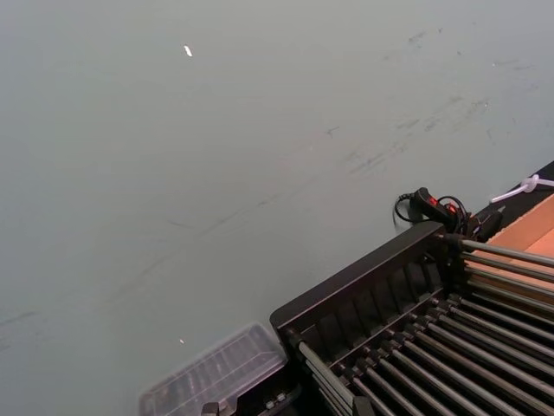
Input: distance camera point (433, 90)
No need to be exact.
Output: The distance from the camera to point (433, 90) comes out to 48 centimeters.
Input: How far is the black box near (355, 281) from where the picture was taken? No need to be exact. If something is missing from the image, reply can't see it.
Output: The camera sees the black box near (355, 281) at a depth of 38 centimeters.
